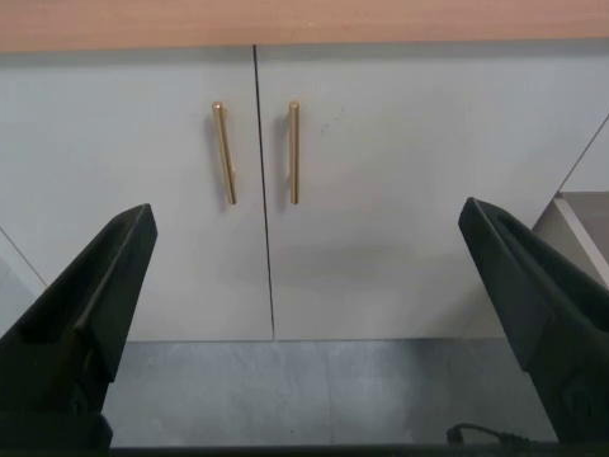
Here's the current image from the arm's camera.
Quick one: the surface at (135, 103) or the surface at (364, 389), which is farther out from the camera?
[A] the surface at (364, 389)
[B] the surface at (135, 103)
A
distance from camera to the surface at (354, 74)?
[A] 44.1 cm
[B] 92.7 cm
A
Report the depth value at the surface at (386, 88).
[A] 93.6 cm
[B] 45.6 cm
B
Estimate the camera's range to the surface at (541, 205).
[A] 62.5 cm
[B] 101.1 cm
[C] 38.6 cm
A
